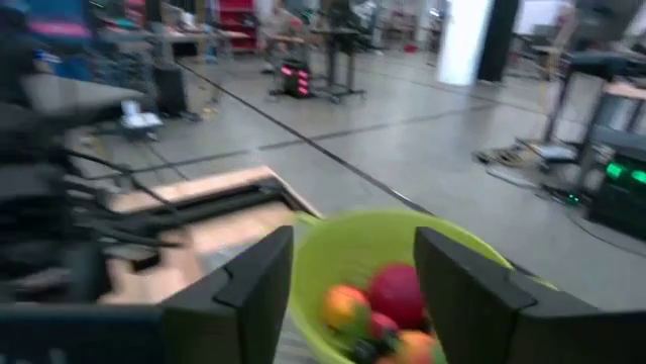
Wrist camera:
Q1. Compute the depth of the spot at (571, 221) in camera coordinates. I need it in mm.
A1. The spot at (571, 221) sits about 2261 millimetres away.

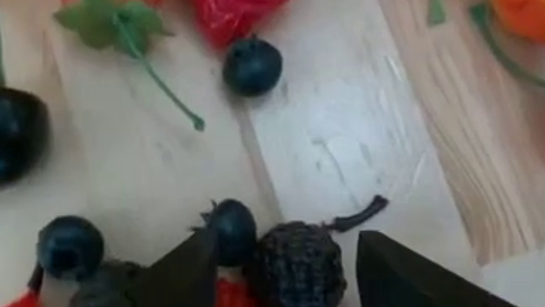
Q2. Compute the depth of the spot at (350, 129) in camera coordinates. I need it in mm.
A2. The spot at (350, 129) sits about 132 millimetres away.

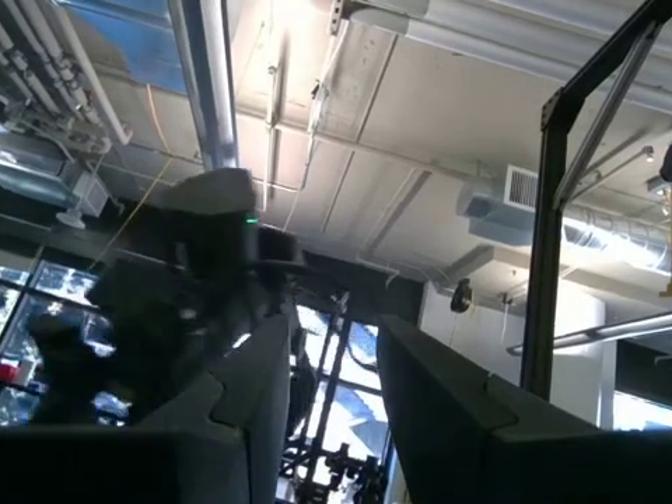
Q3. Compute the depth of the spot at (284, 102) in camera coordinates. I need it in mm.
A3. The spot at (284, 102) sits about 2554 millimetres away.

